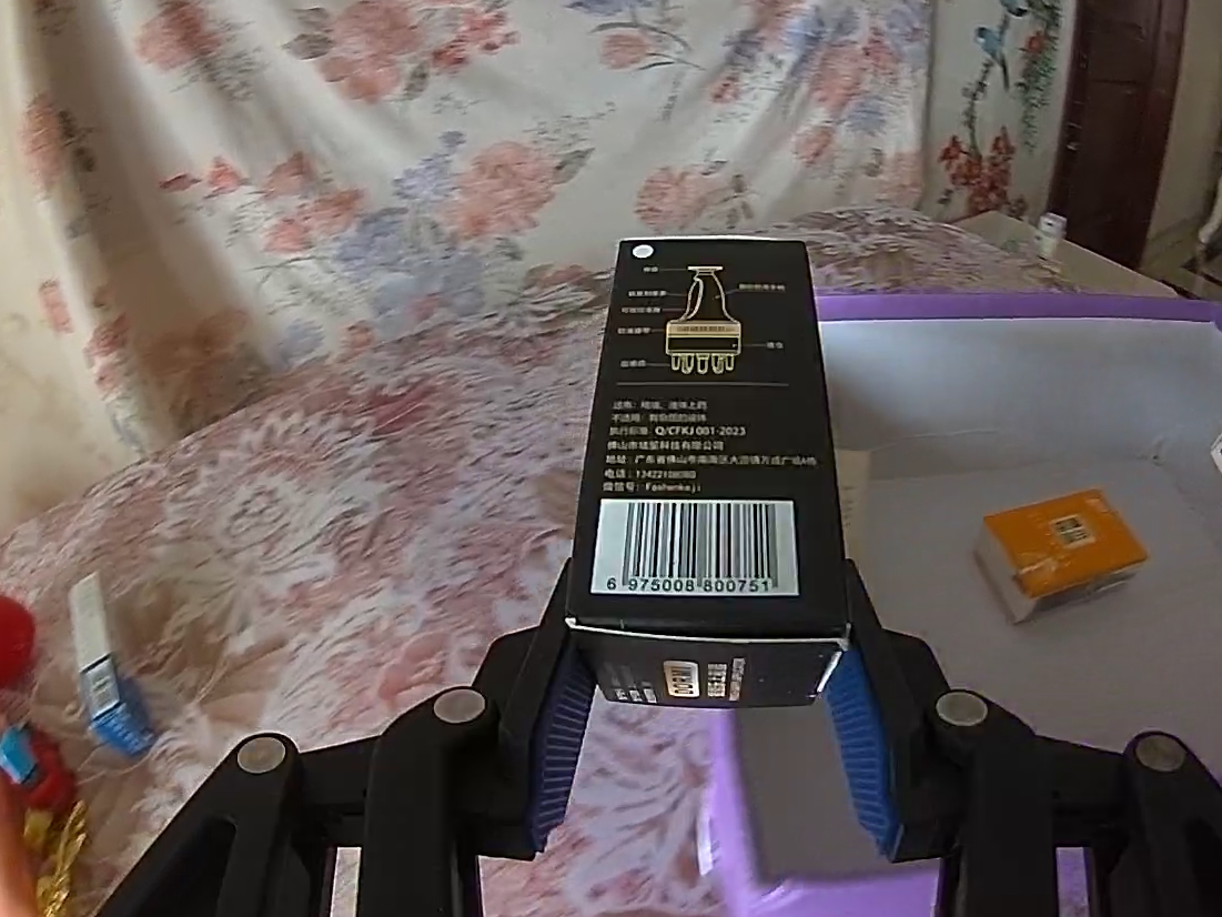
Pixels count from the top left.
Operator: What depth does the camera see the black box at?
A) 7 inches B) 2 inches C) 4 inches D) 14 inches
Robot: C
